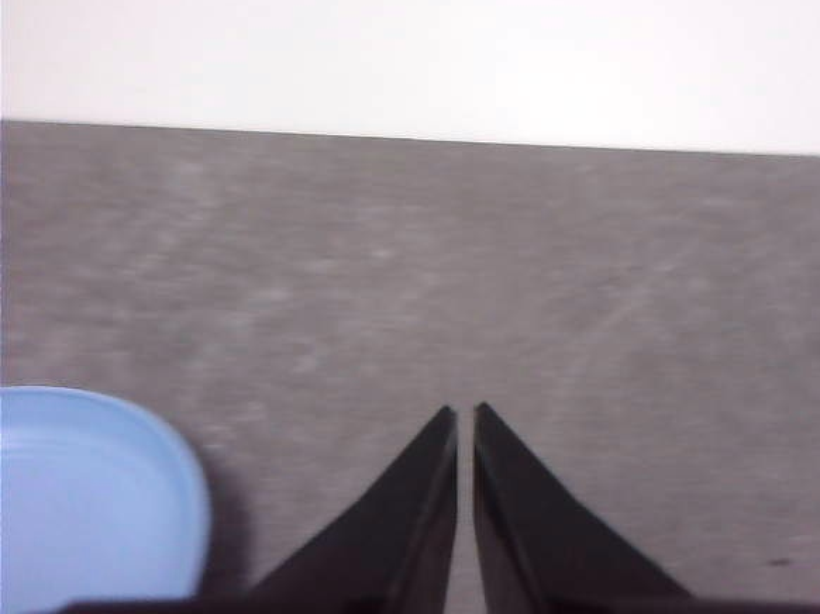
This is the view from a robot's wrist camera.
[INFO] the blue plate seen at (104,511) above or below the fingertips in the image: Below.
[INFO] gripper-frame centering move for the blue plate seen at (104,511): Left 0.147 meters, then down 0.113 meters.
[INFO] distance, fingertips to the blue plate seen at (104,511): 0.213 meters.
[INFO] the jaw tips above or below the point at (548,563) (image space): Above.
